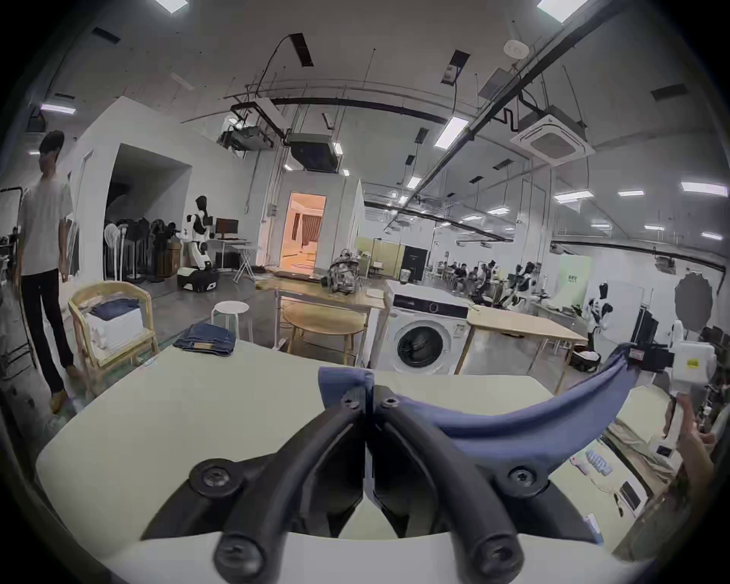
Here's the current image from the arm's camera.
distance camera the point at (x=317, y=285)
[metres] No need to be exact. Around 1.72 metres.
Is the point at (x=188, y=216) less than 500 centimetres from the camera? Yes
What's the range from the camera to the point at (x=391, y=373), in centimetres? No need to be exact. Depth: 100 centimetres.
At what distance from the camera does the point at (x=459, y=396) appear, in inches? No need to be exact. 34 inches.
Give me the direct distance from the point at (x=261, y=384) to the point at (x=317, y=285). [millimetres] Straight line: 1094 millimetres.
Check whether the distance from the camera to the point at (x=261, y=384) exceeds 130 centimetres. No
